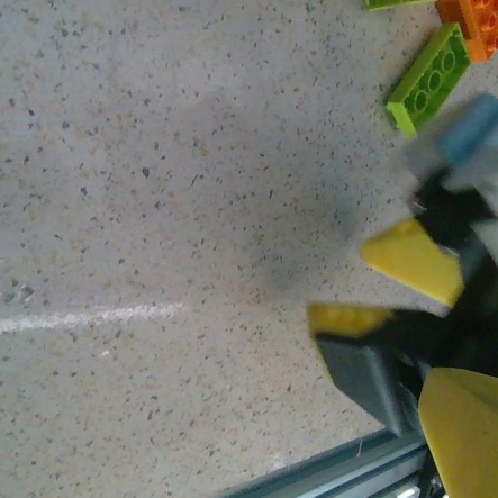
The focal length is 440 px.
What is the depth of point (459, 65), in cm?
26.4
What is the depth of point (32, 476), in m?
0.194
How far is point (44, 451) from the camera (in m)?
0.194
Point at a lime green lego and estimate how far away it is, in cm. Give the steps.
Pixel: (441, 64)
Edge pixels: (397, 126), (462, 36)
Apparent size = √((462 − 397)² + (126 − 36)²) = 111 px
True size ≈ 6.2 cm
Depth = focal length × true size / apparent size = 440 × 6.2 / 111 = 24.6 cm
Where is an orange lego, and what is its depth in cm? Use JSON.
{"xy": [473, 0], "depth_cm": 24.9}
